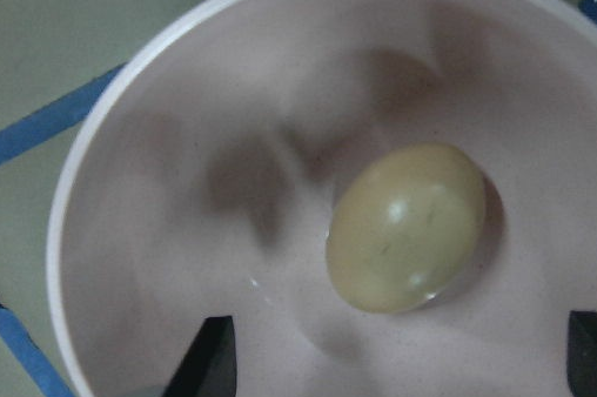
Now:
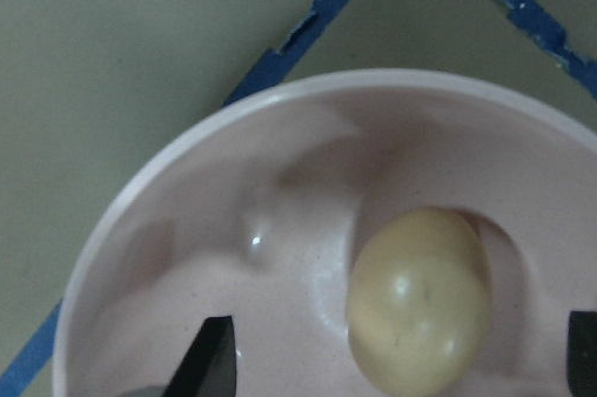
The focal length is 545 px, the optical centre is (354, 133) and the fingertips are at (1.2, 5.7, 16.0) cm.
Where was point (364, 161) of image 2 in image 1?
[400, 85]
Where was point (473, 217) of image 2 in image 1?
[480, 170]
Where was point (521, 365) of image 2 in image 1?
[464, 318]
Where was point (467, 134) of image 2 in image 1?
[508, 83]
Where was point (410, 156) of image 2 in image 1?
[444, 96]
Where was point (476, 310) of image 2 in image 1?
[462, 249]
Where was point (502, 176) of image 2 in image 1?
[525, 142]
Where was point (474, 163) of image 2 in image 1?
[503, 121]
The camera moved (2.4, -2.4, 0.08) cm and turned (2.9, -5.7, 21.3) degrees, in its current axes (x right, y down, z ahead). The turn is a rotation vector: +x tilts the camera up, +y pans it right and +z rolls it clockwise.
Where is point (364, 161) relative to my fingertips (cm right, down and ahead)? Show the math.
In image 1: (400, 85)
Lens distortion: small
Without the rotation = (400, 85) rotated by (-2.9, 5.7, -21.3) degrees = (438, 88)
Parallax in x = 438 - 364 = 74 px
Pixels from centre = 438 - 354 = 84 px
Depth = (focal length × move right - pixels from centre × move ahead) / parallax = (545 × 2.4 - 84 × 0.08) / 74 = (1308 - 6.72) / 74 = 1301.28 / 74 = 17.6 cm
Right of the camera = (x - centre x) × depth / focal length = (364 - 354) × 17.6 / 545 = 0.3 cm
Down from the camera = (y - centre y) × depth / focal length = (161 - 133) × 17.6 / 545 = 0.9 cm
From the fingertips = (right, down, depth) - fingertips = (0.3, 0.9, 17.6) - (1.2, 5.7, 16.0) = (-0.9, -4.8, 1.6) cm
If I closed now, would that point be between the fingertips? no
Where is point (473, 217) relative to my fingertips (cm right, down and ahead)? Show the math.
In image 1: (480, 170)
Lens distortion: small
Without the rotation = (480, 170) rotated by (-2.9, 5.7, -21.3) degrees = (548, 139)
Parallax in y = 139 - 217 = -78 px
Pixels from centre = 139 - 133 = 6 px
Depth = (focal length × move down - pixels from centre × move ahead) / parallax = (545 × (-2.4) - 6 × 0.08) / (-78) = (-1308 - 0.48) / (-78) = -1308.48 / (-78) = 16.8 cm
Right of the camera = (x - centre x) × depth / focal length = (473 - 354) × 16.8 / 545 = 3.7 cm
Down from the camera = (y - centre y) × depth / focal length = (217 - 133) × 16.8 / 545 = 2.6 cm
From the fingertips = (right, down, depth) - fingertips = (3.7, 2.6, 16.8) - (1.2, 5.7, 16.0) = (2.5, -3.1, 0.8) cm
If I closed now, would that point be between the fingertips? no
